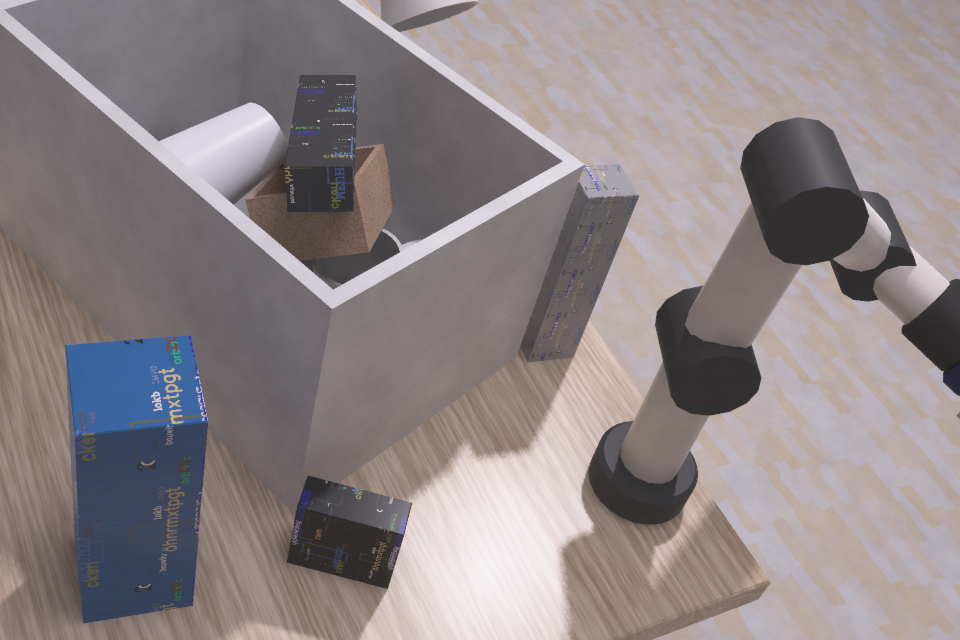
From the camera, the surface at (624, 272) is more distant than the box @ (580, 262) by 58.1 inches.
The distance from the camera to the surface at (927, 303) is 37.3 inches.
From the lens, the surface at (808, 158) is about 27.9 inches away.
The z-distance from the camera to the surface at (217, 487) is 34.0 inches.
As far as I can tell, the surface at (109, 275) is 35.3 inches from the camera.
The depth of the surface at (354, 599) is 32.4 inches.
